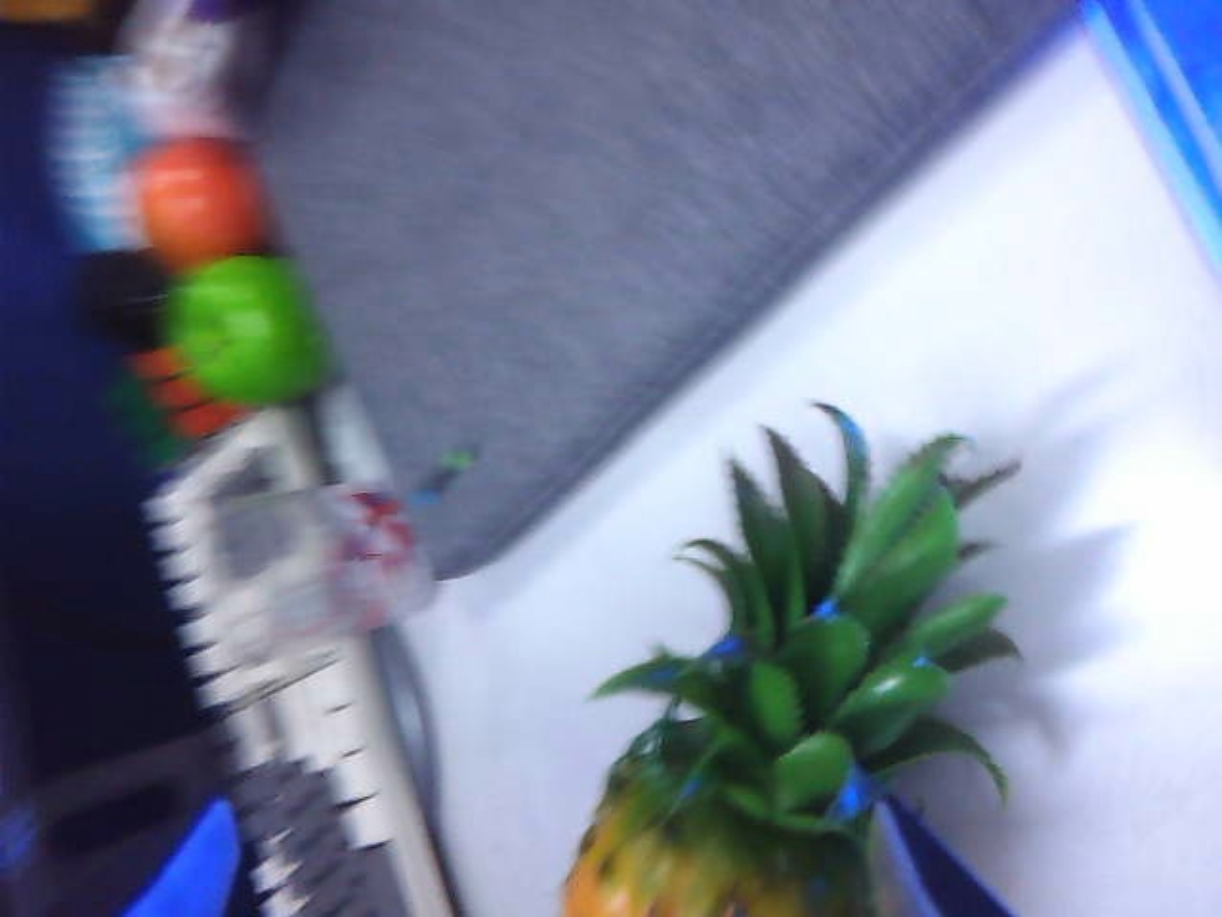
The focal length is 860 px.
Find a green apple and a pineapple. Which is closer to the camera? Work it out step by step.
Green apple: pixel (249, 335), depth ~ 44.1 cm
Pineapple: pixel (736, 810), depth ~ 21.5 cm
Depths: 21.5 < 44.1
Closer to the camera: pineapple
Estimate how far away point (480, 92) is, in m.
0.341
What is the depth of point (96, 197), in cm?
55.6
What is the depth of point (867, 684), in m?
0.201
